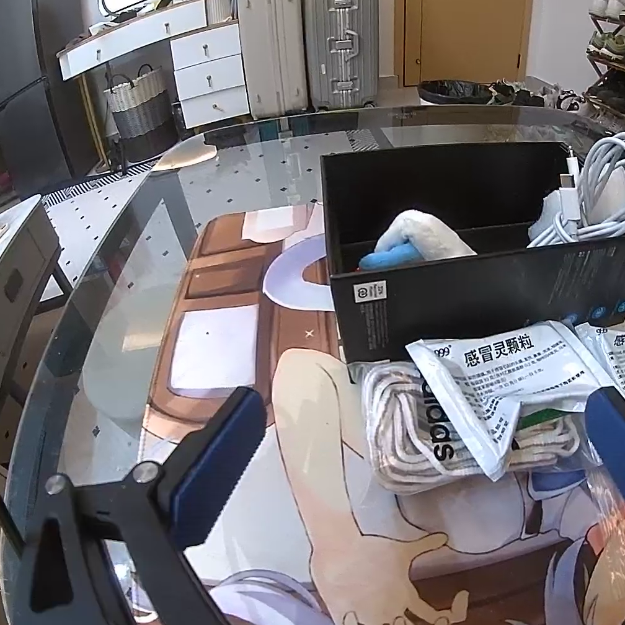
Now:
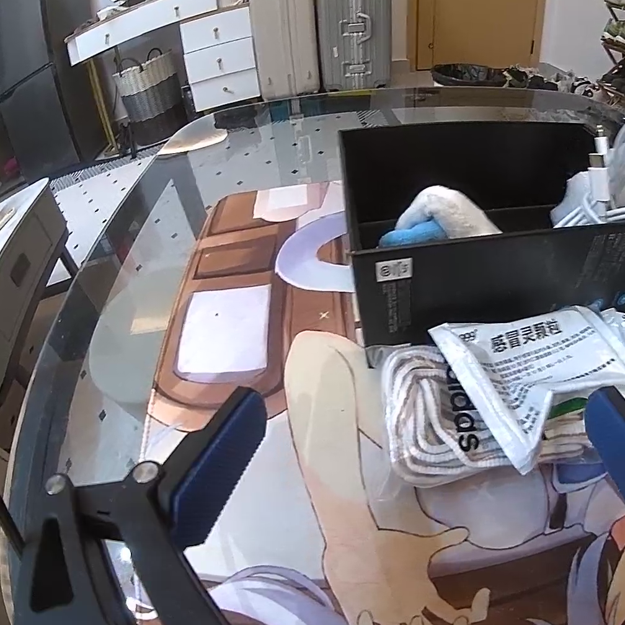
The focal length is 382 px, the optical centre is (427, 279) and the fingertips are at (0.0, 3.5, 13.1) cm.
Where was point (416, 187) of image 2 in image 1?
[395, 210]
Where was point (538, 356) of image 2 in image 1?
[510, 370]
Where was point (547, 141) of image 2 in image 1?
[523, 161]
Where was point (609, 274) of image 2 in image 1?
[581, 290]
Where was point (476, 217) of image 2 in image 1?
[450, 239]
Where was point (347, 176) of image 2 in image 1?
[328, 201]
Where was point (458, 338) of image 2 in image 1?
[432, 354]
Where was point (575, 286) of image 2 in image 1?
[548, 302]
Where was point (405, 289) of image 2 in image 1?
[382, 309]
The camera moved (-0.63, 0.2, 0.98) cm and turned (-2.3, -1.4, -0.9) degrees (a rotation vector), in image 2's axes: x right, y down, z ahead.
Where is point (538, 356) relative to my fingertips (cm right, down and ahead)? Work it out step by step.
In image 1: (510, 370)
Lens distortion: small
Corrected for the turn = (510, 370) rotated by (2.3, 1.4, 0.9) degrees = (518, 356)
Parallax in x = 518 − 538 = -20 px
Pixels from centre = 518 − 427 = 91 px
Depth = (focal length × move right − pixels from centre × move ahead) ÷ parallax = (382 × (-0.63) − 91 × 0.98) ÷ (-20) = (-240.66 − 89.18) ÷ (-20) = -329.84 ÷ (-20) = 16.5 cm
Right of the camera ≈ 5.0 cm
Down from the camera ≈ 3.5 cm
Offset = (right, down, depth) − fingertips = (5.0, 3.5, 16.5) − (0.0, 3.5, 13.1) = (5.0, 0.0, 3.4) cm
If I closed now, would that point be between the fingertips? no
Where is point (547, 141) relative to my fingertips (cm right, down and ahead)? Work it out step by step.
In image 1: (523, 161)
Lens distortion: too large to triangulate
Depth ≈ 24.5 cm
Right of the camera ≈ 8.4 cm
Down from the camera ≈ -9.7 cm
Offset = (right, down, depth) − fingertips = (8.4, -9.7, 24.5) − (0.0, 3.5, 13.1) = (8.4, -13.2, 11.4) cm
If I closed now, would that point be between the fingertips? no
